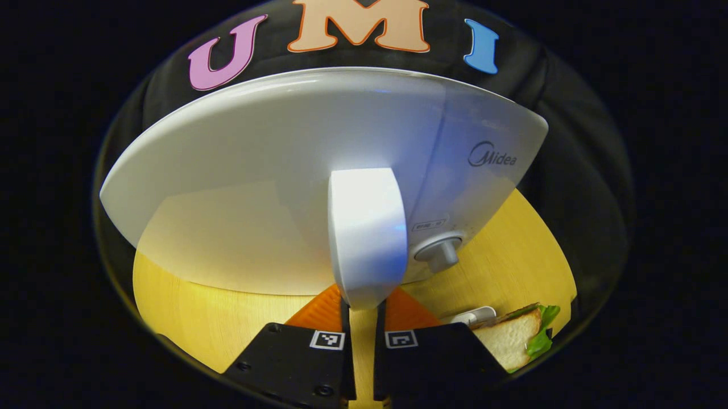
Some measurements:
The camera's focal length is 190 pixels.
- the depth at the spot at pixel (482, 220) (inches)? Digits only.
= 4.4
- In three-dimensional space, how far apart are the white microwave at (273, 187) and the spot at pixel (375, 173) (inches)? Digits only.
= 1.6
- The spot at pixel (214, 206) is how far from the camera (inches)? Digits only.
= 2.6
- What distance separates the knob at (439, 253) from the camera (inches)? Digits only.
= 4.5
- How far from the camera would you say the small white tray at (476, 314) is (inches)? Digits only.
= 6.9
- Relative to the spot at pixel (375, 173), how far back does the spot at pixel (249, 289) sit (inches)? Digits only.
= 4.1
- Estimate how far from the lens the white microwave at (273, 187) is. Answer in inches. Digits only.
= 2.6
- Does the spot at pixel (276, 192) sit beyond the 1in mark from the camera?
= yes
